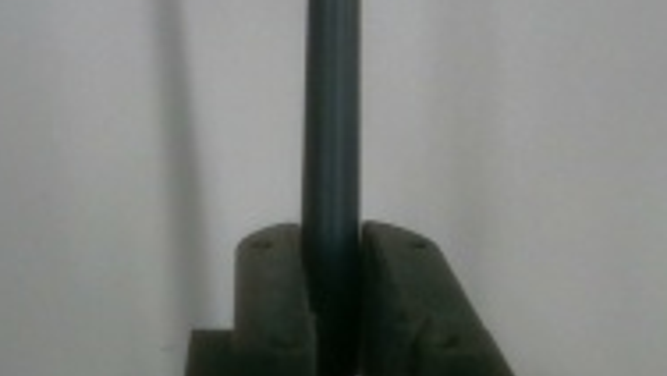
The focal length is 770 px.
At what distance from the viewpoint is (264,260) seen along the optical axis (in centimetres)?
8.8

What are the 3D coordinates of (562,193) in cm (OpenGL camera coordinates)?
(5.2, -0.2, -18.3)

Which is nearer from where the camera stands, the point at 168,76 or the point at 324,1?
the point at 324,1

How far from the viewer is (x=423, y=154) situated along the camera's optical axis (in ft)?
0.585

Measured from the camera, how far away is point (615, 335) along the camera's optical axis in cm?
18.2

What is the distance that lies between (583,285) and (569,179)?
0.081ft

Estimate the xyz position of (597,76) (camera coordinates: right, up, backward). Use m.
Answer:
(0.061, 0.026, -0.188)

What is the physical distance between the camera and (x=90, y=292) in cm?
16.3

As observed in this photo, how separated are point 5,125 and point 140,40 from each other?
35 millimetres

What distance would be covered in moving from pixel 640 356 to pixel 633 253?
2.4 centimetres

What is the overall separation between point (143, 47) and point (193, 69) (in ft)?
0.039

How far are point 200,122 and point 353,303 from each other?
9.0cm

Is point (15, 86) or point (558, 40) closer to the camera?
point (15, 86)

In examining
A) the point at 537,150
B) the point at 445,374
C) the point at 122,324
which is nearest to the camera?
the point at 445,374

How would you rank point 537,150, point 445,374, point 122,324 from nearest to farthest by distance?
1. point 445,374
2. point 122,324
3. point 537,150

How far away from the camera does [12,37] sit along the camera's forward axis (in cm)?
16.5

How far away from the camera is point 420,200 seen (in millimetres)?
177

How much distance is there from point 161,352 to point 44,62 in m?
0.069

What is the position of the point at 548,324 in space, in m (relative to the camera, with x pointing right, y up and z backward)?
(0.048, -0.031, -0.179)

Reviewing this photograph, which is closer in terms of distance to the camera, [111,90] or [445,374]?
[445,374]

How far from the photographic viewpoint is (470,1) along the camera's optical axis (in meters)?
0.184

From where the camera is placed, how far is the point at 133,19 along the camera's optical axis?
17.0cm

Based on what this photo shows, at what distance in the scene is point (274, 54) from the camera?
0.175 m
